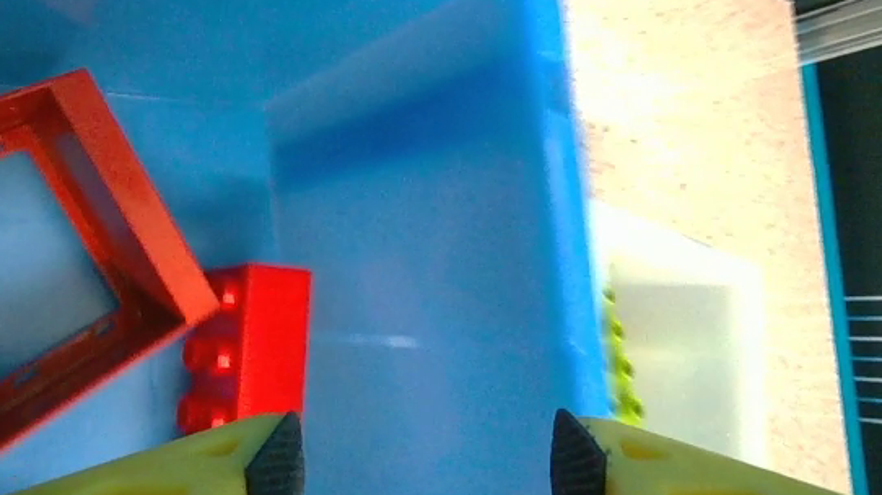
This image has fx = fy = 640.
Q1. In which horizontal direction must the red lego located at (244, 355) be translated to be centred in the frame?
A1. Right.

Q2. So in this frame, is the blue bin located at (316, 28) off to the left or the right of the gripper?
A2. Left.

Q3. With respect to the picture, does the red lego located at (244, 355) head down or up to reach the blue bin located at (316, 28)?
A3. Up.

